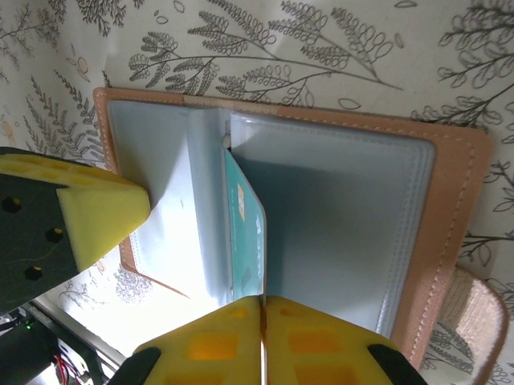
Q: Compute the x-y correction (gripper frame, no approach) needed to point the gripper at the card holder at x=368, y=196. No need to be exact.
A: Right: 3 cm; up: 3 cm.
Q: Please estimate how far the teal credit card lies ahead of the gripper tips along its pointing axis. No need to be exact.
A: 2 cm.
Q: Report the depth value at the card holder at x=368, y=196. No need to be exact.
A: 10 cm.
